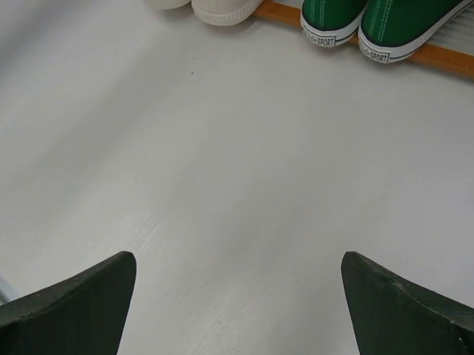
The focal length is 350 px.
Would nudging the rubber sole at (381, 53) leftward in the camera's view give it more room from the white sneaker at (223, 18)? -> no
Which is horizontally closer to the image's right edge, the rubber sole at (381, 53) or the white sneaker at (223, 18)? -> the rubber sole
